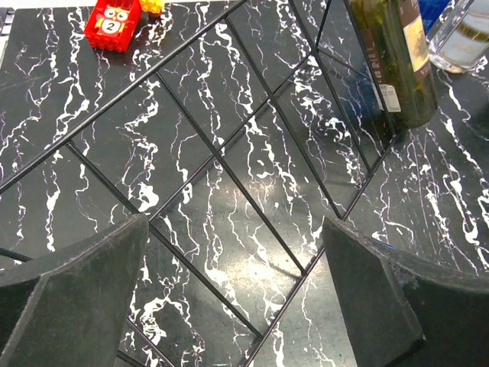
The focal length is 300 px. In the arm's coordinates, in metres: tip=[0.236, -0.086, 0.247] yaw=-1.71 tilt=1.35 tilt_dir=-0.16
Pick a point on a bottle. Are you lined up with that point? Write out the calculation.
Bottle: at (397, 62)
Going straight down, the gripper lands at: (224, 290)
Offset right in the picture ~ 0.213 m
Offset up in the picture ~ 0.261 m
Picture right, in the arm's axes = (cos(yaw), sin(yaw)) = (cos(-1.71), sin(-1.71)) = (-0.139, -0.990)
Picture up, in the arm's axes = (-sin(yaw), cos(yaw)) = (0.990, -0.139)
Move = offset right * picture right + offset up * picture up = 0.213 * (-0.139, -0.990) + 0.261 * (0.990, -0.139) = (0.229, -0.247) m
New position = tip + move = (0.236, -0.086) + (0.229, -0.247) = (0.465, -0.333) m
Length of the move = sqrt(0.229**2 + (-0.247)**2) = 0.337 m
Lined up (within 0.02 m)? 0.337 >= 0.02, so no
